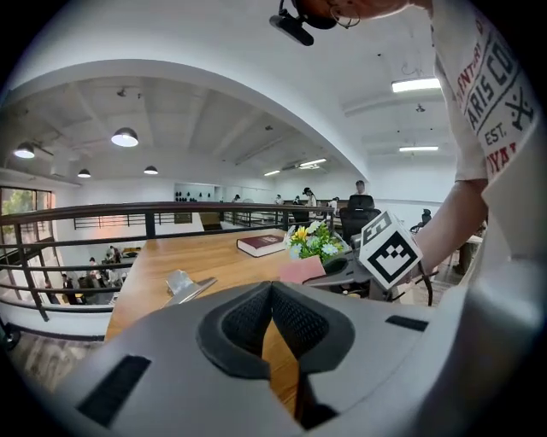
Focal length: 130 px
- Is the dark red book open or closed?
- The book is closed.
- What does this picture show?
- A wide-angle view from a gripper over a wooden table in a bright, white-walled office, with a person standing at the right and railings overlooking a lower floor.
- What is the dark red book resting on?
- The wooden table.
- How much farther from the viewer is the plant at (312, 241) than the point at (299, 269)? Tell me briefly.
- Depth difference is 0.2 ft.
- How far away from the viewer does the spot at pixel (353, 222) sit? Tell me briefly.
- Estimated at 4.7 ft.
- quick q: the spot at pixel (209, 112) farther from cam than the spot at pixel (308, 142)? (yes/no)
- No.
